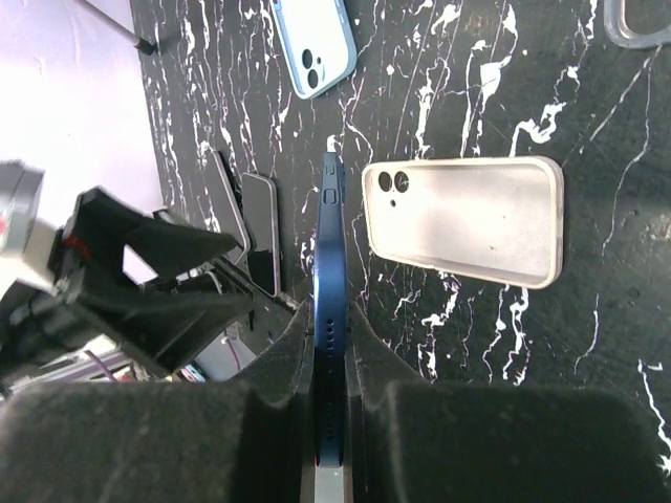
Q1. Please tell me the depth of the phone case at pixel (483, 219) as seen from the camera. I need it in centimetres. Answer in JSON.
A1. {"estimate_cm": 26.3}

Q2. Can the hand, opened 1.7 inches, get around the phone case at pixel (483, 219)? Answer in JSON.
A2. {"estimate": false}

